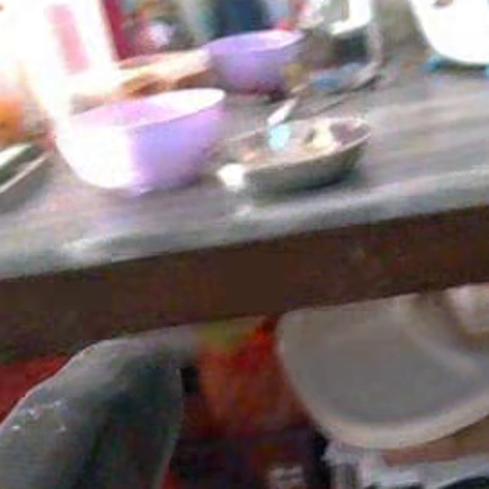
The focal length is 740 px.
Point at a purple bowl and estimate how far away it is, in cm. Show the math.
Location: (252, 60)
Opposite edges: (213, 62), (292, 62)
Apparent span = 292 - 213 = 79 px
Actual span ~ 10.1 cm
Depth = focal length * actual span / apparent span = 740 * 10.1 / 79 = 94.6 cm
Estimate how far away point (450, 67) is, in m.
0.954
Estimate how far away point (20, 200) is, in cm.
67.4
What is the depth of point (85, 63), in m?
0.771
